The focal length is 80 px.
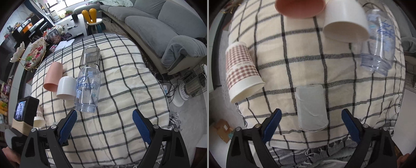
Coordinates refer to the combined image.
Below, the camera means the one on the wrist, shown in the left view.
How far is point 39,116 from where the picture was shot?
0.684 feet

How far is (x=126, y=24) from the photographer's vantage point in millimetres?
770

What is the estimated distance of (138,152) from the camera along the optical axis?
169mm

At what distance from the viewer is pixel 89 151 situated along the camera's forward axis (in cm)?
18.9

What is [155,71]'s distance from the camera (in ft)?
2.47

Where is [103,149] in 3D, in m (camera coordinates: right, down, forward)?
(-0.003, 0.181, 0.189)

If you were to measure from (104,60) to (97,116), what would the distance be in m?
0.20

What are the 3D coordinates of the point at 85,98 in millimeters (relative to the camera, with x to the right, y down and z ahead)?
(-46, 24, 190)

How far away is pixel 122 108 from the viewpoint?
0.23 meters

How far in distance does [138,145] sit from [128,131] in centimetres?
5.9

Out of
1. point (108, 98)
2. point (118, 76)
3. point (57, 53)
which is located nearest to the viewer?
point (108, 98)

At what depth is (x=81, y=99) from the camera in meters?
0.19

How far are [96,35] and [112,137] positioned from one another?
46.8 centimetres

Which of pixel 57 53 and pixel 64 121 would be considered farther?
pixel 57 53

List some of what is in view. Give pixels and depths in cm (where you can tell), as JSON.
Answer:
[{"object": "clear glass", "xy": [90, 57]}, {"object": "snack tray", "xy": [34, 54]}, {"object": "grey sofa", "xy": [168, 32]}, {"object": "heater", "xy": [191, 88]}, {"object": "paper cup", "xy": [39, 120]}, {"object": "pink cup", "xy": [53, 77], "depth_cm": 22.8}]

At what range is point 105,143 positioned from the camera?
19.5cm

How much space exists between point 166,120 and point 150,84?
139mm

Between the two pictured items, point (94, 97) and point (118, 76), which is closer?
point (94, 97)
